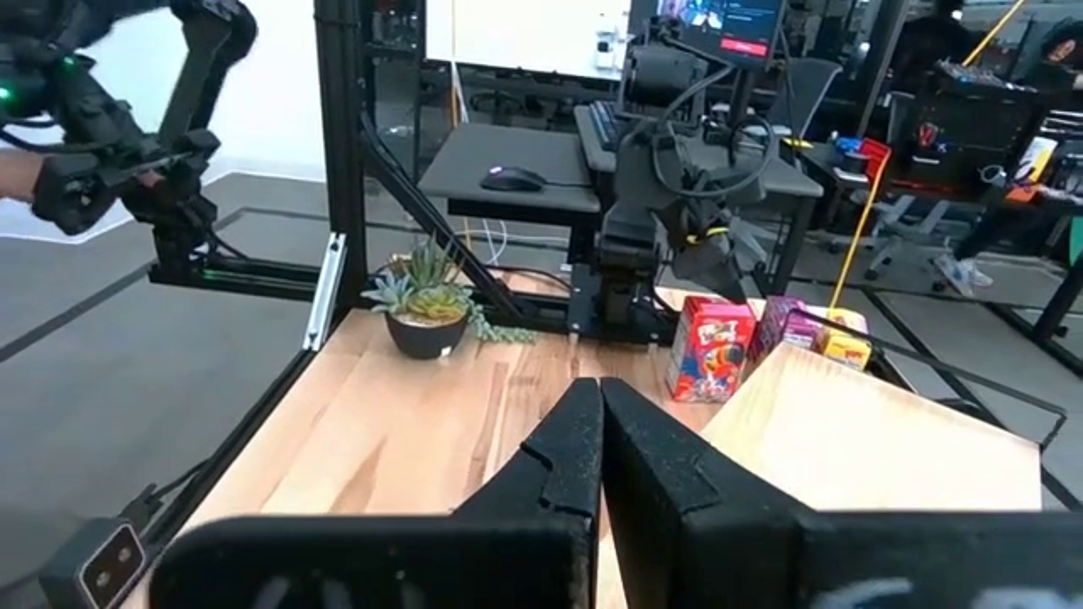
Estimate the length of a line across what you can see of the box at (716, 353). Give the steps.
True size ~ 8.2 cm
Edges: (674, 343), (743, 360)
Apparent size = sqrt((743 - 674)**2 + (360 - 343)**2) = 71 px
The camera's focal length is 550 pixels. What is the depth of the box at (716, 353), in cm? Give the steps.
Depth = focal length * true size / apparent size = 550 * 8.2 / 71 = 63.5 cm
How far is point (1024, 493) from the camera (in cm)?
36.6
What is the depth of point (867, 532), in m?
0.035
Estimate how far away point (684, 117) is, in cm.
52.5
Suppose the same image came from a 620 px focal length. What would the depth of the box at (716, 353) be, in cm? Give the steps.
Depth = focal length * true size / apparent size = 620 * 8.2 / 71 = 71.6 cm
